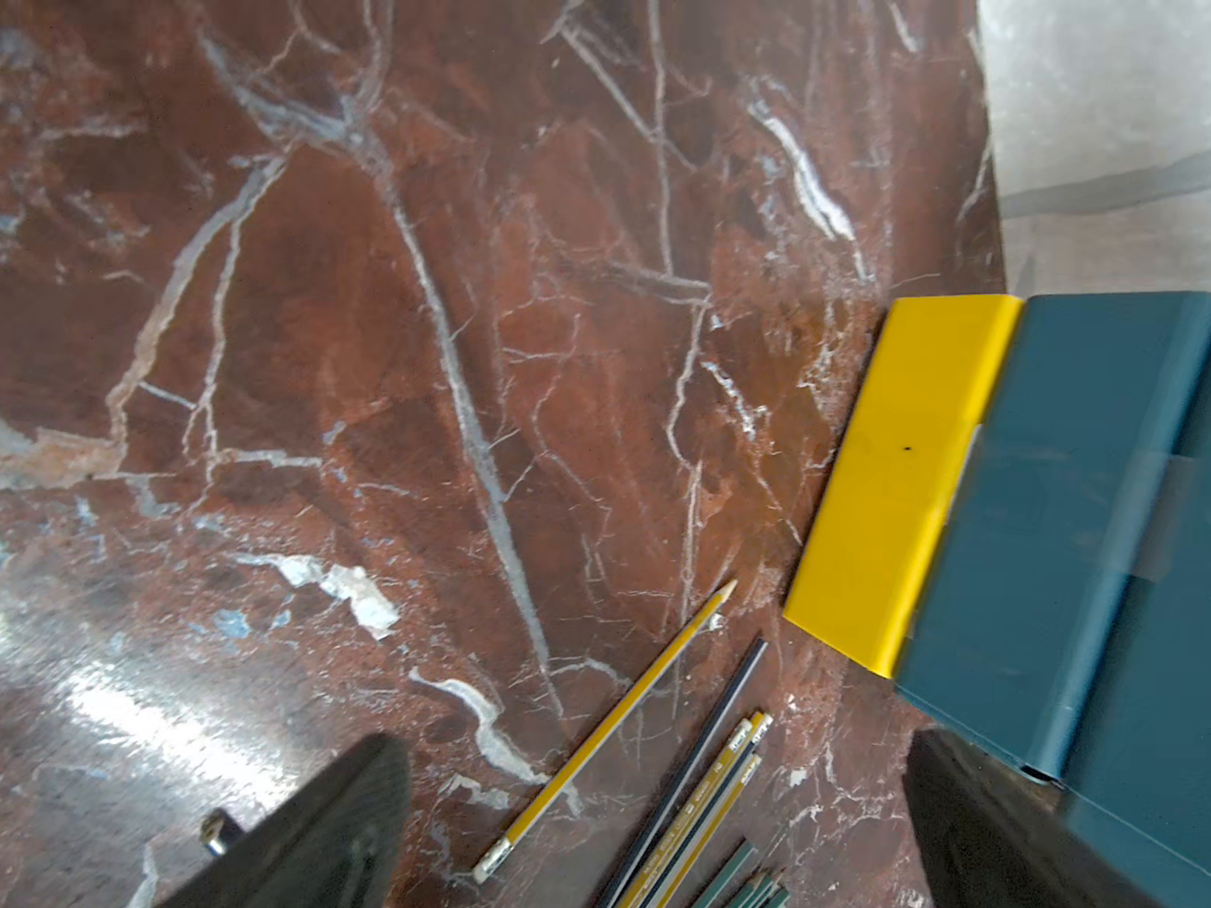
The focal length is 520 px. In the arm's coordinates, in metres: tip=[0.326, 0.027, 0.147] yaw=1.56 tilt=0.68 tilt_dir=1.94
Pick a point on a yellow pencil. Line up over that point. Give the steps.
Yellow pencil: at (661, 664)
Spot straight below the gripper: (443, 536)
Error right in the picture ≈ 0.100 m
Error up in the picture ≈ -0.088 m
Picture right, in the arm's axes = (cos(yaw), sin(yaw)) = (cos(1.56), sin(1.56)) = (0.011, 1.000)
Picture up, in the arm's axes = (-sin(yaw), cos(yaw)) = (-1.000, 0.011)
Move = error right × picture right + error up × picture up = 0.100 × (0.011, 1.000) + (-0.088) × (-1.000, 0.011) = (0.089, 0.099) m
Target = tip + move = (0.326, 0.027) + (0.089, 0.099) = (0.415, 0.126) m
Distance to move = √(0.089² + 0.099²) = 0.133 m
Lined up before moving (within 0.02 m)? 0.133 ≥ 0.02, so no
